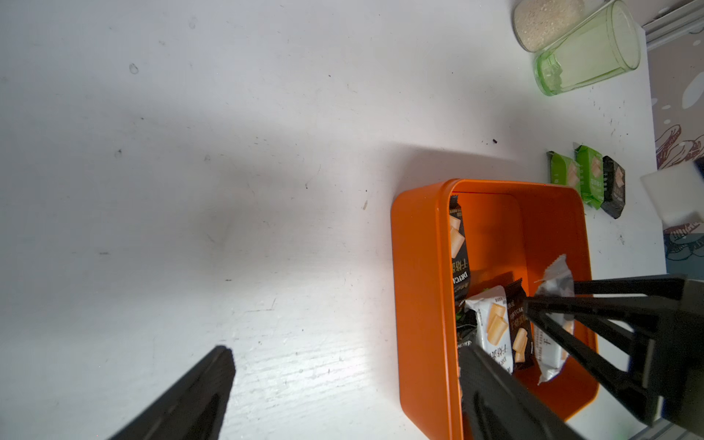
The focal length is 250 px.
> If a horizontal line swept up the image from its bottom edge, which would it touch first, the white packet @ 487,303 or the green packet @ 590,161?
the white packet
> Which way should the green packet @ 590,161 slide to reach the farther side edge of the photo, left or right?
left
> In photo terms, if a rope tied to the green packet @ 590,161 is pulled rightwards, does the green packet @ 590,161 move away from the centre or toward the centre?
away from the centre
